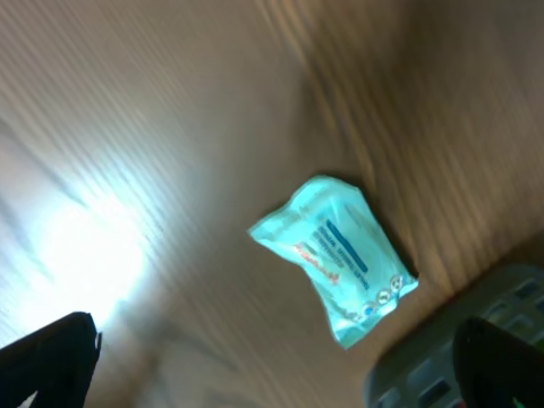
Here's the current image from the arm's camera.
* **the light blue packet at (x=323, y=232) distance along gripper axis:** 16.2 centimetres.
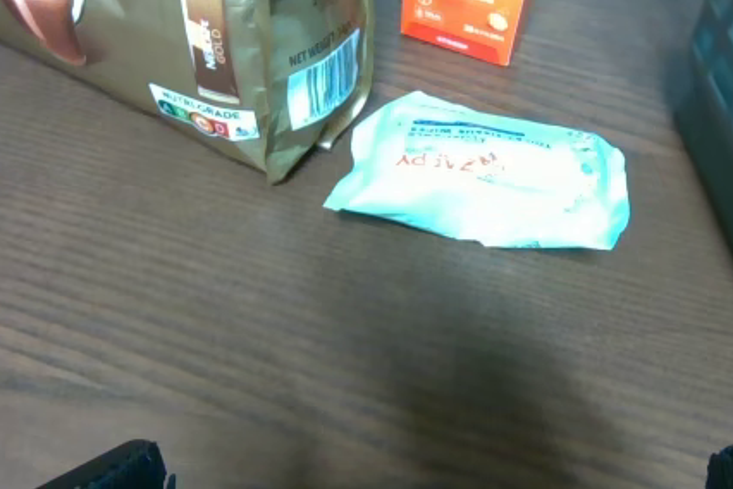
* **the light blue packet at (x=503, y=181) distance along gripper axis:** 15.7 centimetres.
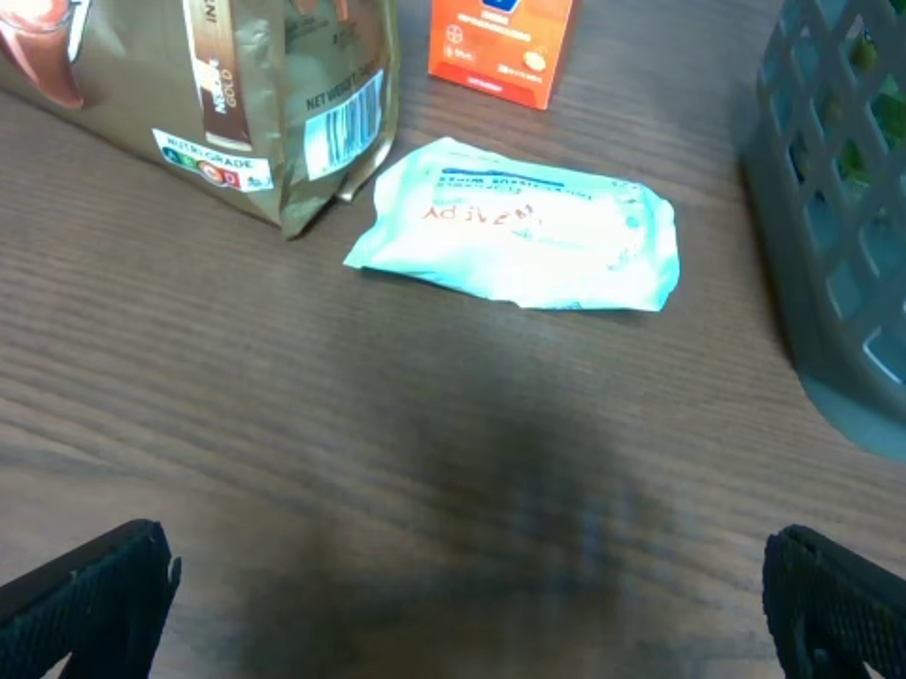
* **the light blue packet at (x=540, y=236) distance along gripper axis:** 15.7 centimetres.
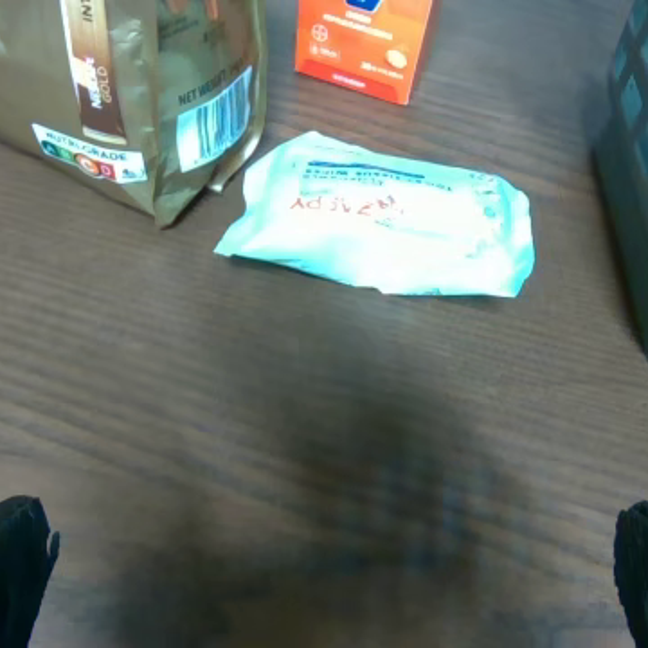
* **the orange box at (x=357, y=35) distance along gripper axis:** 26.6 centimetres.
